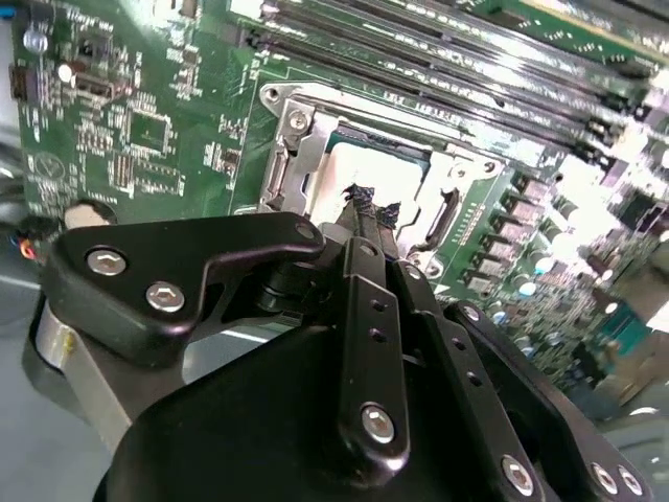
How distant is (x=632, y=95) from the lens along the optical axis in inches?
6.01

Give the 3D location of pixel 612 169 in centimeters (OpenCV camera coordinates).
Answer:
(10.6, -3.0, 15.6)

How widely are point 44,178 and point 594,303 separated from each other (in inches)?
10.67

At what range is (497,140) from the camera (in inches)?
6.63

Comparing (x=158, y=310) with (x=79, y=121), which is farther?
(x=79, y=121)

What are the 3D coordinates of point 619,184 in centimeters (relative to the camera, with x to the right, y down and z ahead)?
(12.5, -2.8, 17.9)

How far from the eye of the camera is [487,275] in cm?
19.9

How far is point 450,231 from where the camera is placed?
191mm

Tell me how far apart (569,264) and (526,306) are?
3.1 cm

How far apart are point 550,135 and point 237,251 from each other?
13.9cm

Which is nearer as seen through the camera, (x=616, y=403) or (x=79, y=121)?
(x=79, y=121)

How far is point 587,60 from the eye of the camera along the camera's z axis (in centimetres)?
15.0

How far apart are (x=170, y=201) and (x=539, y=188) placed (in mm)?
160

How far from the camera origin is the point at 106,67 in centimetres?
15.5

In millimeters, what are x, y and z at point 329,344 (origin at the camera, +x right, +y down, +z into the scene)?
(-1, 20, 85)

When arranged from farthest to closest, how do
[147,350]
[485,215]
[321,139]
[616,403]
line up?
[616,403], [485,215], [321,139], [147,350]

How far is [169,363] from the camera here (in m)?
0.07

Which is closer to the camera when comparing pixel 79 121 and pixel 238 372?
pixel 238 372

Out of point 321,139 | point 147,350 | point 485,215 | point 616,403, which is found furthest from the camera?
point 616,403

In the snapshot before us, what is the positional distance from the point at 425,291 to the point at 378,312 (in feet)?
0.11

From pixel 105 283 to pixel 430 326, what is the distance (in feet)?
0.22

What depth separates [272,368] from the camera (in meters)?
0.07

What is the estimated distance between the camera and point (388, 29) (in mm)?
146
